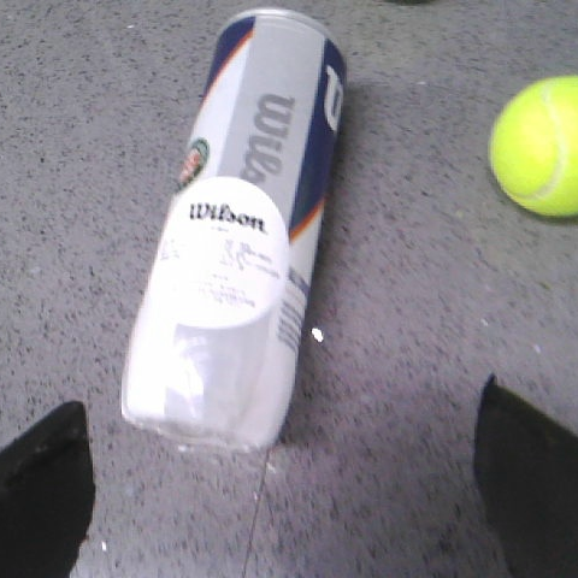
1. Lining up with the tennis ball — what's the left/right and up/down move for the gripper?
right by 13.1cm; up by 3.2cm
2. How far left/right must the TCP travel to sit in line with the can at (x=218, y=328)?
left by 2.5cm
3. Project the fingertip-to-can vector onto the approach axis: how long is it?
11.7cm
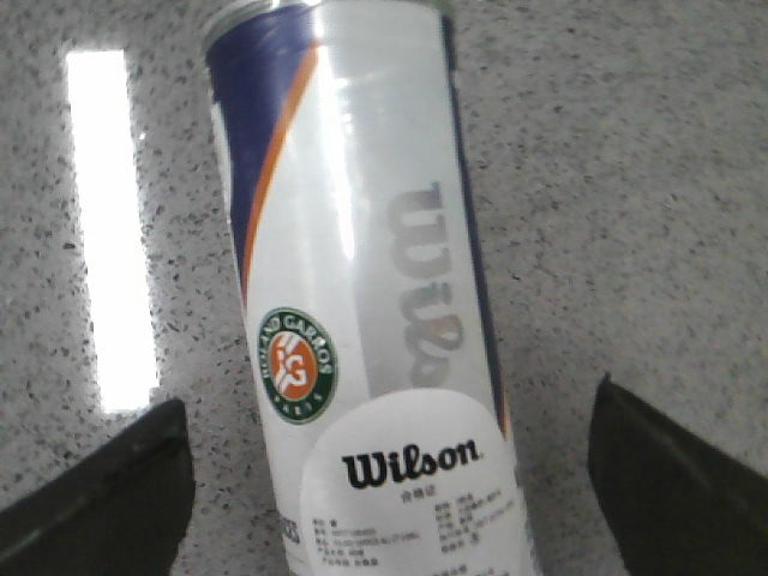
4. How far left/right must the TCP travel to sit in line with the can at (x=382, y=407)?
left by 0.3cm
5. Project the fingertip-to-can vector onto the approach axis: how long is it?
2.8cm
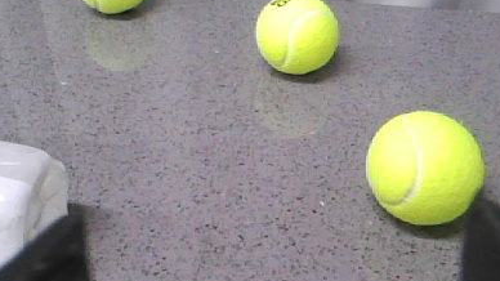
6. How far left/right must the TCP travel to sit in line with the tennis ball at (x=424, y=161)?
right by 8.5cm
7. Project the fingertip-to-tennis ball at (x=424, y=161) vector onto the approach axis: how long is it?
21.8cm
